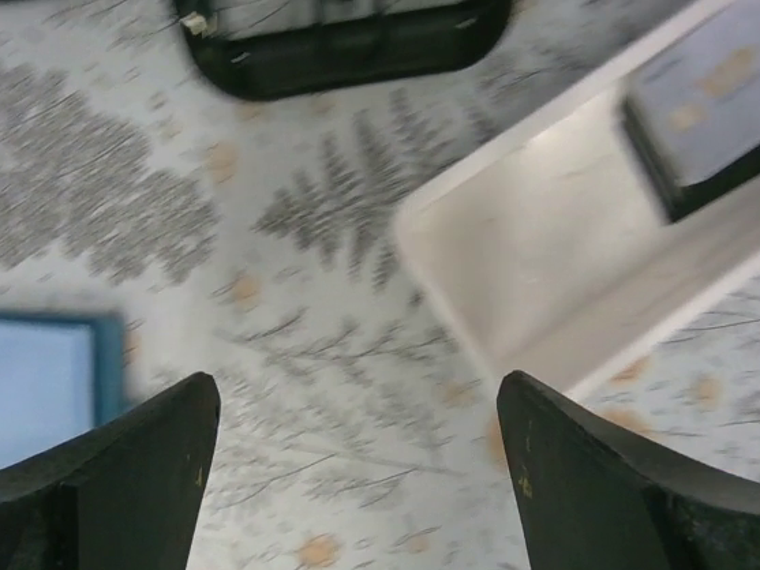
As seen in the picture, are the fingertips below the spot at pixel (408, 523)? No.
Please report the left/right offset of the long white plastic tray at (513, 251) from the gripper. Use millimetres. Maybe 72 millimetres right.
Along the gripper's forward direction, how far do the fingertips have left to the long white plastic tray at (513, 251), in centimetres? About 11.6 centimetres, forward only.
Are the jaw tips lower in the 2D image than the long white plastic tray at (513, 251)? Yes.
